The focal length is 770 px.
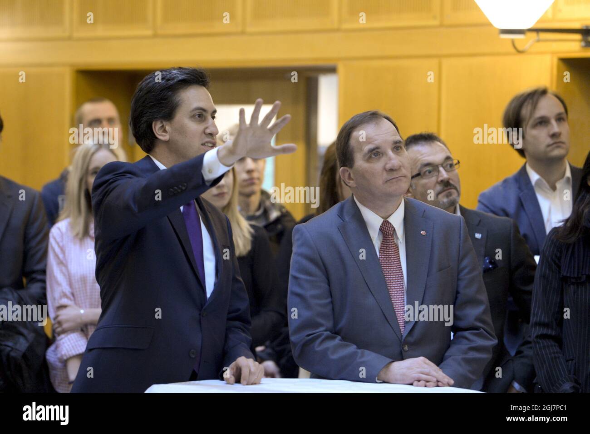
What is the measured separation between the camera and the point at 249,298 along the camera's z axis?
378 cm

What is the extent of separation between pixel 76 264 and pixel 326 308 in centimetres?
173

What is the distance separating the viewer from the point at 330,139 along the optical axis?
6523mm

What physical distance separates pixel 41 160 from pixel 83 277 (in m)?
3.01

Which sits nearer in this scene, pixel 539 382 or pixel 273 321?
pixel 539 382

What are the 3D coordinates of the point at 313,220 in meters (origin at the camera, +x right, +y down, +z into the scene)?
(0.06, 0.01, 2.72)

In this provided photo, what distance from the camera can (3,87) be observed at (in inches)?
259

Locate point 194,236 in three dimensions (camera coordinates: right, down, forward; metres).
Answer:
(-0.33, 0.06, 2.52)

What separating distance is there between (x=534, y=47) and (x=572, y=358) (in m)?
3.32

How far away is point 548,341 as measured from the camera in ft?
9.57

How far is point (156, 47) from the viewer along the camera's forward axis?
6324 millimetres

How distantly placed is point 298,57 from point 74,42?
1.93 meters

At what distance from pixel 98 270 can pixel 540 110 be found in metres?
2.61

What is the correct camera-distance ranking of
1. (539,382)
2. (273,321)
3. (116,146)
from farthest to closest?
1. (116,146)
2. (273,321)
3. (539,382)

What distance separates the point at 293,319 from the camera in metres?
2.57

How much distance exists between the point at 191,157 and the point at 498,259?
1.49m

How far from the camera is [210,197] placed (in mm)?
3842

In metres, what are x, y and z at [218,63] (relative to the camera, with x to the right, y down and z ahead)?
(-0.62, -1.24, 6.21)

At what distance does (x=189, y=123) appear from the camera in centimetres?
255

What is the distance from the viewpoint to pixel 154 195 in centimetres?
219
